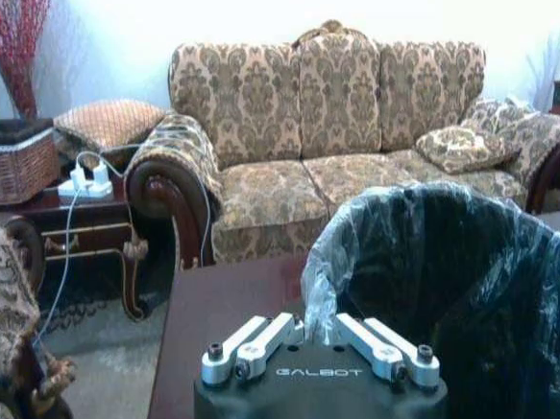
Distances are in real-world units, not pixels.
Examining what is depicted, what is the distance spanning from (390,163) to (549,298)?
168.7 cm

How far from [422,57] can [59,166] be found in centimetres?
207.6

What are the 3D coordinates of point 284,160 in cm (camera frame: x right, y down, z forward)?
(3.0, -22.4, 188.5)

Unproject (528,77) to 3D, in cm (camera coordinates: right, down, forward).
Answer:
(203.2, -81.3, 243.6)

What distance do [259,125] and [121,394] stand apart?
1203mm

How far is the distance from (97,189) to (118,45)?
0.881 metres

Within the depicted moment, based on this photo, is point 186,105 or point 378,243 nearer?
point 378,243

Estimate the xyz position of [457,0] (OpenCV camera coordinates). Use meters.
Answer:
(1.279, -1.132, 2.167)

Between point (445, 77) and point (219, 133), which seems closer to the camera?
point (219, 133)

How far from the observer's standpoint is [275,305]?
32.47 inches

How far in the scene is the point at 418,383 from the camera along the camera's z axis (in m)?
0.117

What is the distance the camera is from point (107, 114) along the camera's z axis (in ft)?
5.347

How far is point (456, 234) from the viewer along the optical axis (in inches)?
9.88

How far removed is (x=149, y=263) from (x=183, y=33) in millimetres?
1102

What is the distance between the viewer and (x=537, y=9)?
2.284 meters

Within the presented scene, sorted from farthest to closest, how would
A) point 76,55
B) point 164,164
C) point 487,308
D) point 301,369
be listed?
point 76,55, point 164,164, point 487,308, point 301,369

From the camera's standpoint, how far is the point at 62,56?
185.8 cm

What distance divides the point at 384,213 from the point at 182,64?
5.621ft

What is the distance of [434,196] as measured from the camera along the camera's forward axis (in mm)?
250

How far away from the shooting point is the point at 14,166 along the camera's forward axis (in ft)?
4.155

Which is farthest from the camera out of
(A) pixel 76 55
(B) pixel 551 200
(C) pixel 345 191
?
(A) pixel 76 55

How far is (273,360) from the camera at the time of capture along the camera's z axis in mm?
130

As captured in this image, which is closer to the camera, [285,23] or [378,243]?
[378,243]
